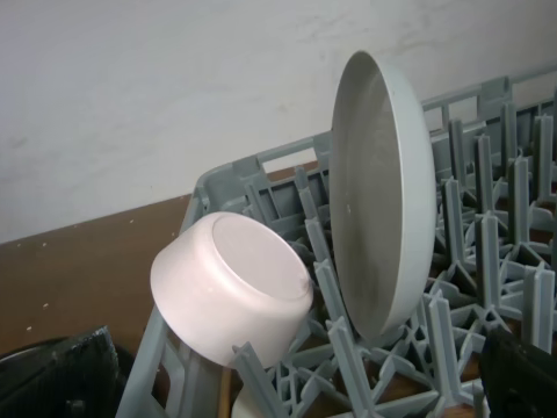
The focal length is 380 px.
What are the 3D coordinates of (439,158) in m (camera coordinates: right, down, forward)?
(0.187, -0.059, 0.429)

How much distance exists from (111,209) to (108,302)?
0.292m

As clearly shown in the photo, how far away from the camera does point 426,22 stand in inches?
20.06

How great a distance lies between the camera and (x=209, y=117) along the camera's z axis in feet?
1.984

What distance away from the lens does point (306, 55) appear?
545 mm

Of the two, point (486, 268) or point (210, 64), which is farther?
point (210, 64)

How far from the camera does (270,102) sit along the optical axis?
58.4 centimetres

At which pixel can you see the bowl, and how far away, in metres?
[232, 285], 0.222 metres

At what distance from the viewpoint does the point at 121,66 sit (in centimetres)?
57.6

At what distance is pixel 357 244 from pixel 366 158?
65mm

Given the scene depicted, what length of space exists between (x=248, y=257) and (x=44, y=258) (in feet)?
1.783

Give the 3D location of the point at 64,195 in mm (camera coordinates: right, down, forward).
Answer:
(-392, -25, 702)

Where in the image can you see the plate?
(382, 197)

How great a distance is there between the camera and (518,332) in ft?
0.794

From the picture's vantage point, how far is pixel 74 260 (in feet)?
1.945

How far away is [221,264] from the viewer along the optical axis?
22.7cm

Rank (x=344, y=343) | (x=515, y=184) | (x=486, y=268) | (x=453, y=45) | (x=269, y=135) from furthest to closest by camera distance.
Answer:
(x=269, y=135) > (x=453, y=45) > (x=515, y=184) > (x=486, y=268) > (x=344, y=343)

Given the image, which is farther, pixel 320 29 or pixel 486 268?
pixel 320 29

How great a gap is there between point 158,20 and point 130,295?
38.1cm
